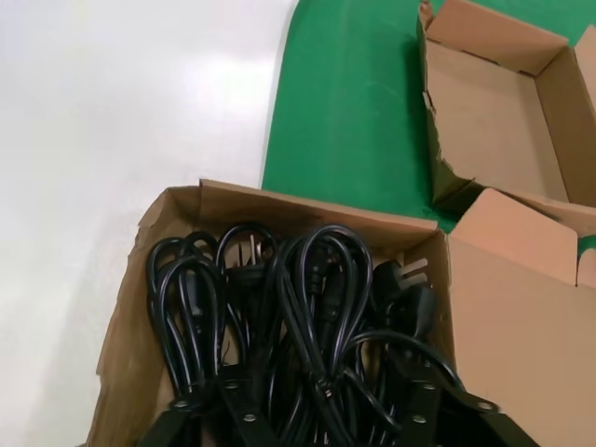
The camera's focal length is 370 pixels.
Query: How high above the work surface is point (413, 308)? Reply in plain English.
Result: Relative to the work surface, the height of point (413, 308) is 5 cm.
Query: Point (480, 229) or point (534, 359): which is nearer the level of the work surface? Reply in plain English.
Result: Of point (480, 229) and point (534, 359), point (534, 359) is lower.
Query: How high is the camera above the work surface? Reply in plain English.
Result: The lens's height over the work surface is 27 cm.
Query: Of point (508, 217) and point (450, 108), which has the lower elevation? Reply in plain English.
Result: The one that's lower is point (450, 108).
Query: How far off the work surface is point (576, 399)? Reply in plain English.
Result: Point (576, 399) is 2 cm above the work surface.
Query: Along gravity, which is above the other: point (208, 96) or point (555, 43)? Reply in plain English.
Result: The one that's higher is point (555, 43).
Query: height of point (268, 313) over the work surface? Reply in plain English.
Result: Point (268, 313) is 4 cm above the work surface.
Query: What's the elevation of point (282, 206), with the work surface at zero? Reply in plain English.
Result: Point (282, 206) is 5 cm above the work surface.
